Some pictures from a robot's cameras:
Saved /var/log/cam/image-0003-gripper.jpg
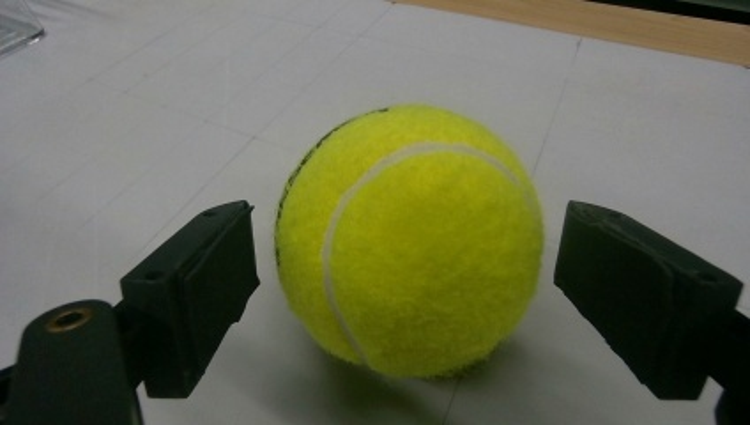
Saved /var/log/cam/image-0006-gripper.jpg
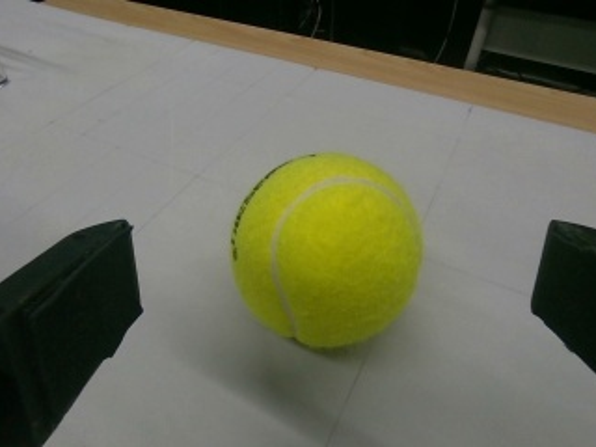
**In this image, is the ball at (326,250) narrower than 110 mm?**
Yep.

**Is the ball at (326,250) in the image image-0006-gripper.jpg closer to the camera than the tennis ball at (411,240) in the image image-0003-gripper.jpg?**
Nope.

